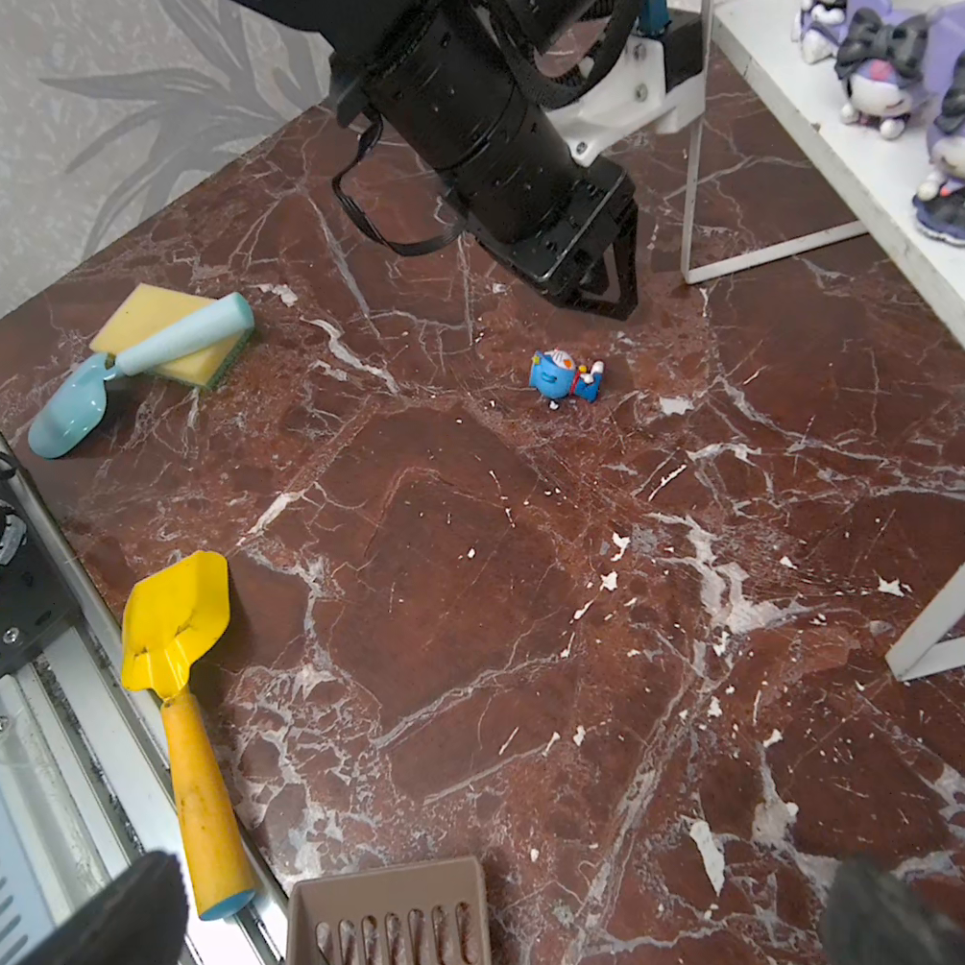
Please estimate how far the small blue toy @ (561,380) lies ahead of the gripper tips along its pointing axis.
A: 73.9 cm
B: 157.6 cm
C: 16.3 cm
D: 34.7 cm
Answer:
D
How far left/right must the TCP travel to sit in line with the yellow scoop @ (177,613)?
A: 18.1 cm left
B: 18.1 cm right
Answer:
A
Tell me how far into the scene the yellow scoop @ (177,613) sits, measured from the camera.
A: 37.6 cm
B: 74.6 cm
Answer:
A
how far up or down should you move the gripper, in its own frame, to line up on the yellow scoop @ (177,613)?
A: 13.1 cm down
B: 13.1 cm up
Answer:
A
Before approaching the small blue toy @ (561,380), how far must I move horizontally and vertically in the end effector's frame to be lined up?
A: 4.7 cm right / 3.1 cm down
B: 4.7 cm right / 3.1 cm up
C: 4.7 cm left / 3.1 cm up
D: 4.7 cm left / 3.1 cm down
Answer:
A
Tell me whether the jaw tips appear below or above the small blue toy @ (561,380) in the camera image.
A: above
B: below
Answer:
B
